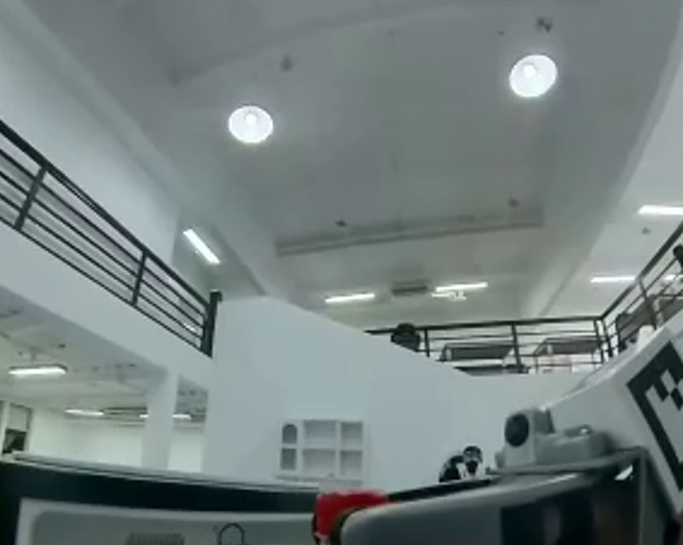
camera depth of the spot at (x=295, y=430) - 4.01 meters.
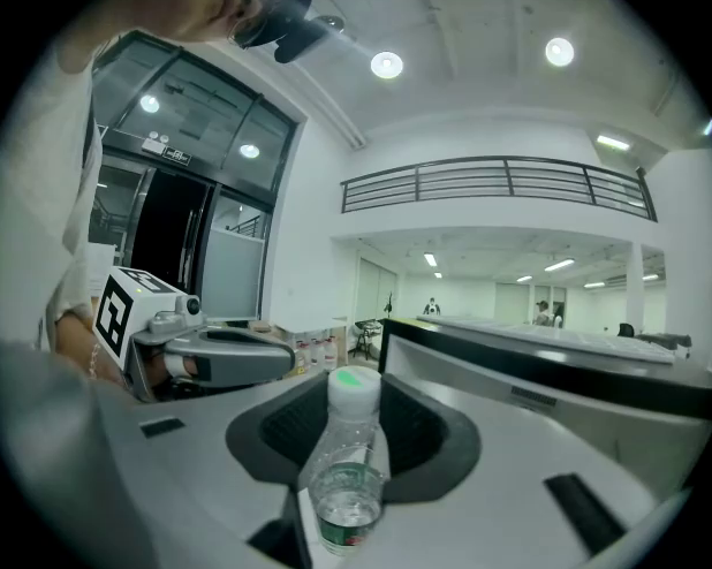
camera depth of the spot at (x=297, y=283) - 2.85 meters.
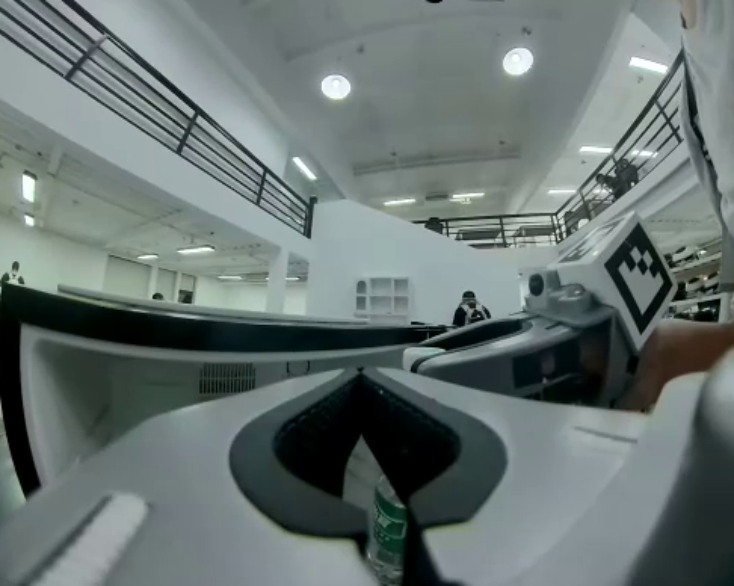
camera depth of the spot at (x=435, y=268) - 4.04 meters.
